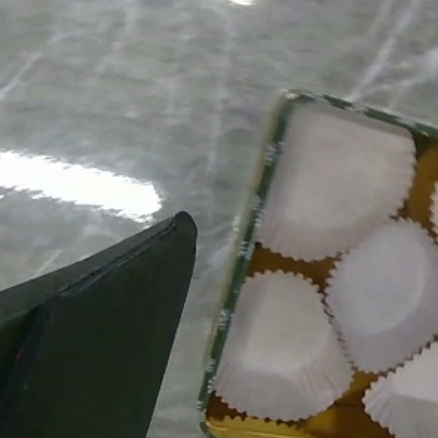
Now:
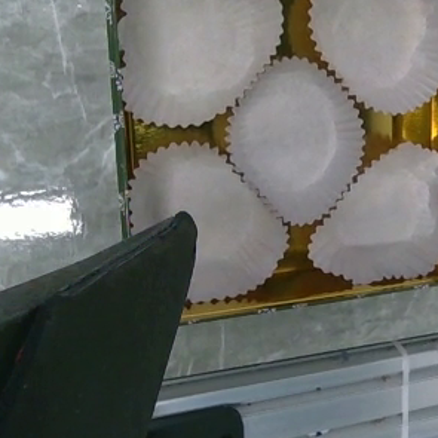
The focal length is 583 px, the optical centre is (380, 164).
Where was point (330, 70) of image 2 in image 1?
[436, 238]
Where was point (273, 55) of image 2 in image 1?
[393, 215]
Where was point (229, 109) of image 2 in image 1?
[339, 254]
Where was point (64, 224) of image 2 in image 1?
hidden
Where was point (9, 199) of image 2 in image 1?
hidden
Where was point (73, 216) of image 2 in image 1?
hidden
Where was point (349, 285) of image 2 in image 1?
out of view
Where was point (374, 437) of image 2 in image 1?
out of view
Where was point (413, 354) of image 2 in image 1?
out of view
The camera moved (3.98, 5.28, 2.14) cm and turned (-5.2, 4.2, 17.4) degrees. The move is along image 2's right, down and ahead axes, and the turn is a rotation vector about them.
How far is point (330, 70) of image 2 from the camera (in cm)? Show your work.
In image 1: (436, 238)
Lens distortion: small
With the camera's turn undone = (436, 238) rotated by (5.2, -4.2, -17.4) degrees = (405, 172)
Parallax in y = 172 - 70 = 102 px
Pixels from centre = 172 - 164 = 8 px
Depth = (focal length * move down - pixels from centre * move ahead) / parallax = (583 * 5.28 - 8 * 2.14) / 102 = (3078.24 - 17.12) / 102 = 3061.12 / 102 = 30.0 cm
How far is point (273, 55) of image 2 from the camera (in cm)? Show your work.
In image 1: (393, 215)
Lens distortion: small
With the camera's turn undone = (393, 215) rotated by (5.2, -4.2, -17.4) degrees = (358, 163)
Parallax in y = 163 - 55 = 108 px
Pixels from centre = 163 - 164 = -1 px
Depth = (focal length * move down - pixels from centre * move ahead) / parallax = (583 * 5.28 - (-1) * 2.14) / 108 = (3078.24 - (-2.14)) / 108 = 3080.38 / 108 = 28.5 cm
